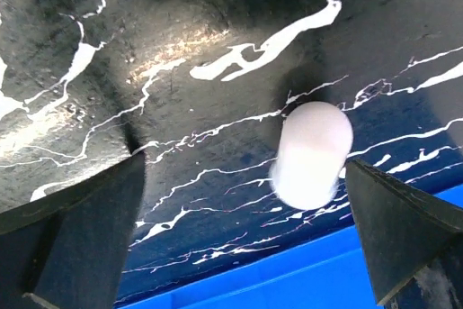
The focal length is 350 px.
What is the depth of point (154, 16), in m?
0.10
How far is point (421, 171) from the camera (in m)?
0.21
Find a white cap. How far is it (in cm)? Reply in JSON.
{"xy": [313, 152], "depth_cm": 12.7}
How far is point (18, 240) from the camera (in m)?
0.07
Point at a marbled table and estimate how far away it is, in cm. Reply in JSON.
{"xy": [67, 32], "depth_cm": 9.7}
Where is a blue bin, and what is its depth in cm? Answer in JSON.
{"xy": [256, 303], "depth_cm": 24.6}
